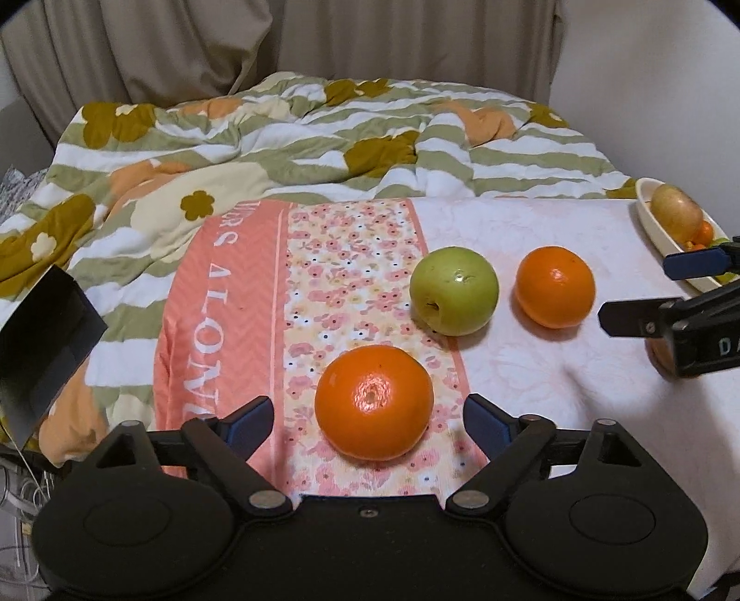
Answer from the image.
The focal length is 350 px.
Distance between the point at [526, 288] and the point at [112, 283] please
(Unit: cm)
63.3
Where along the depth axis is the point at [112, 283], counting from the camera? (Unit: cm)
49.1
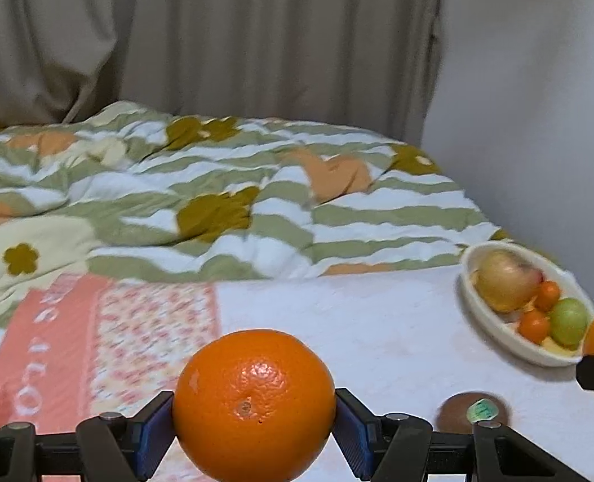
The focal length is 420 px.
Distance between the point at [324, 336] and the point at [466, 43] please
(Unit: cm)
123.4
Where along the depth axis is the point at [23, 446], counting from the camera? (Unit: cm)
7.2
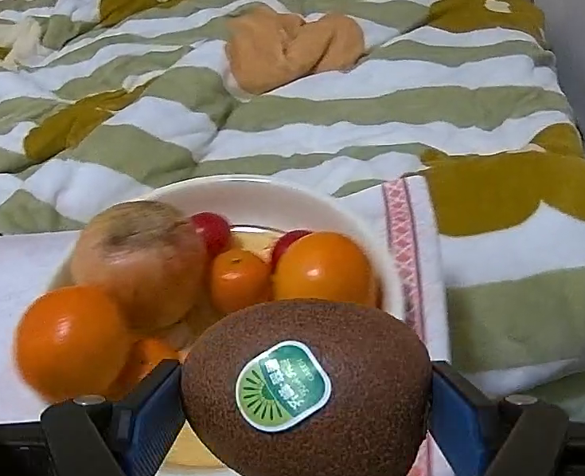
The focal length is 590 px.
Distance between the point at [257, 356] and the point at [294, 400] please
(Unit: cm)
1.3
Where along the depth axis is the point at [294, 400], counting from the camera? (Unit: cm)
11.6
